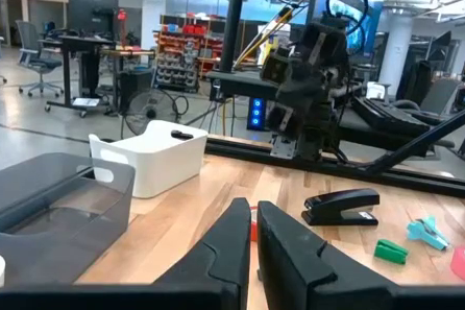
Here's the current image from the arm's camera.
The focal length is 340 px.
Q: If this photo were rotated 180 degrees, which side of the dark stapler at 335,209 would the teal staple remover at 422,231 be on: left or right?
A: left
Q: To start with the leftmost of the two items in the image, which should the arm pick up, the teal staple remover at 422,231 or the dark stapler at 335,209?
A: the dark stapler
